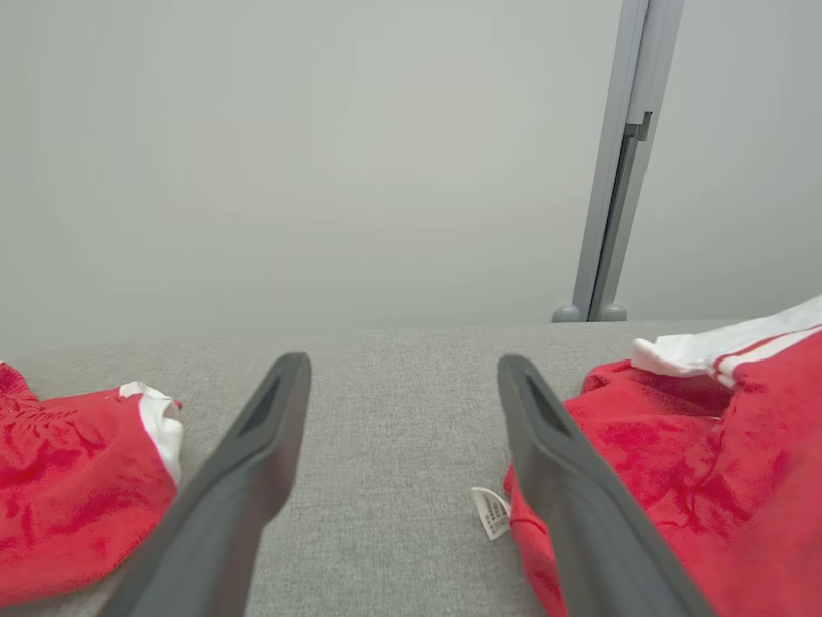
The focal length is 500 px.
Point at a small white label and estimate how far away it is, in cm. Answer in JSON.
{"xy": [490, 511], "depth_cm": 23.4}
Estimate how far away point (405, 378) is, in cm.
34.1
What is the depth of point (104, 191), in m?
0.62
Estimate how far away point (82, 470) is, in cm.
21.2
